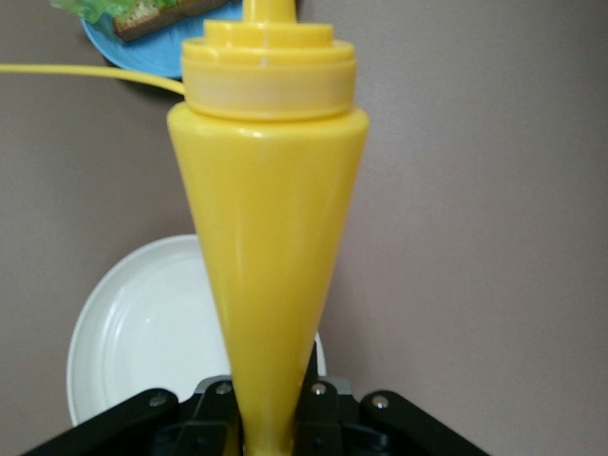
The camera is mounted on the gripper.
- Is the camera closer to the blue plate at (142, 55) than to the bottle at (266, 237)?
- No.
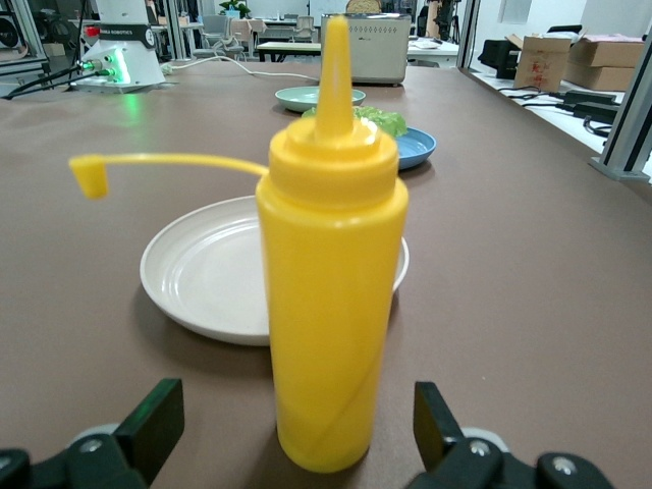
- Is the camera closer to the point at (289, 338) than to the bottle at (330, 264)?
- No.
